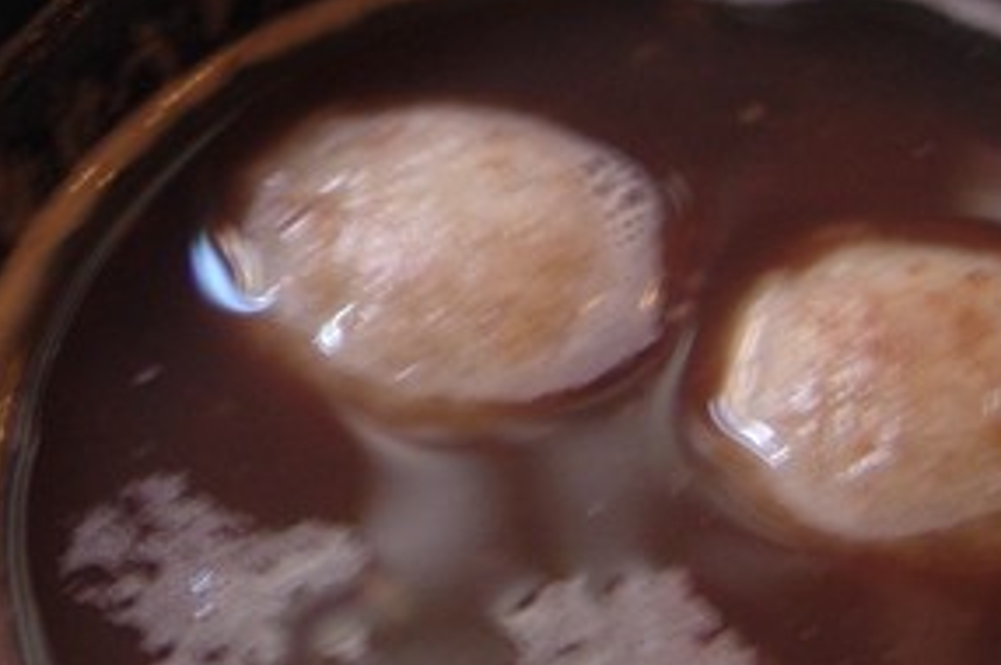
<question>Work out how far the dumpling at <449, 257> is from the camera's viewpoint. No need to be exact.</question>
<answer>~0.25 m</answer>
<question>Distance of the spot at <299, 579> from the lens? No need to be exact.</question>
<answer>~0.24 m</answer>
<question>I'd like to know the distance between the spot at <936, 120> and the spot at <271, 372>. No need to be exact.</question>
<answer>~0.05 m</answer>
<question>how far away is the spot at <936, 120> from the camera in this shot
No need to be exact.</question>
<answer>~0.25 m</answer>
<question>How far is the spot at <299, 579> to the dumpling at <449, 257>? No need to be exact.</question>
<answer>~0.03 m</answer>
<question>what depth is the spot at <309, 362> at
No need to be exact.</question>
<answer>~0.25 m</answer>
